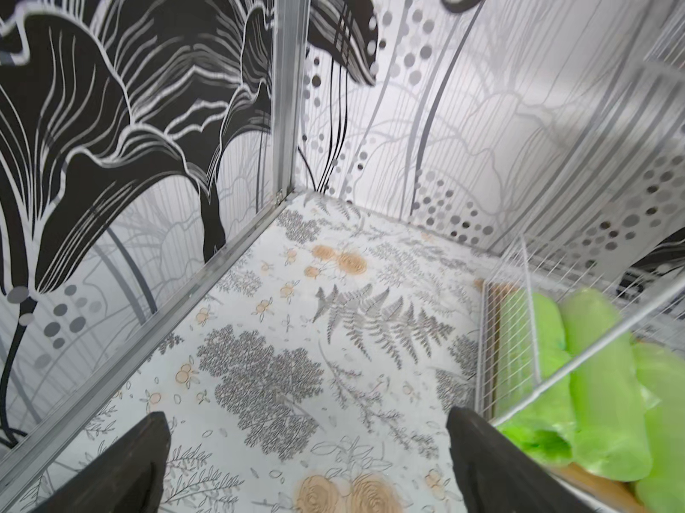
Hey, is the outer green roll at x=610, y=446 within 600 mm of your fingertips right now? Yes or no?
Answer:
yes
